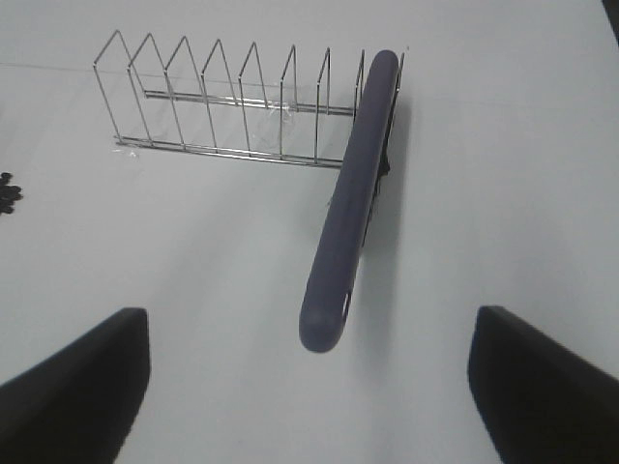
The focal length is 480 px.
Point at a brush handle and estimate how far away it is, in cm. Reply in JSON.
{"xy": [353, 202], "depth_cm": 33.1}
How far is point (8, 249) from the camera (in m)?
0.451
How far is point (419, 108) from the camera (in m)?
0.565
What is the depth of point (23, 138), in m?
0.532
